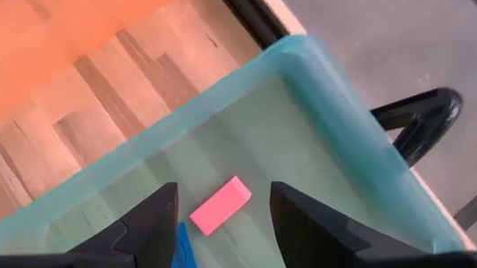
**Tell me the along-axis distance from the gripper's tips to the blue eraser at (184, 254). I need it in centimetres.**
8.3 cm.

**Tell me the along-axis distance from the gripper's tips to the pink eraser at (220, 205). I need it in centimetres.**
10.7 cm.

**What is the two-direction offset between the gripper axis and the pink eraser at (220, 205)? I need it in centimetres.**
In gripper coordinates, pointing the fingers straight at the pink eraser at (220, 205) calls for a shift of 0.5 cm to the right and 7.3 cm down.

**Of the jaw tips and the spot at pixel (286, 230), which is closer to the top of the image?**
The jaw tips are nearer the top of the image than the spot at pixel (286, 230).

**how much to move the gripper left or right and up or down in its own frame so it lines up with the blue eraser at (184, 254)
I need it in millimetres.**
To center the blue eraser at (184, 254) on the tool axis, the gripper moves 23 mm to the left and 102 mm down.

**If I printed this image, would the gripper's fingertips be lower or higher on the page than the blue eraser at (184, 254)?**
In the image, the gripper's fingertips appear higher than the blue eraser at (184, 254).

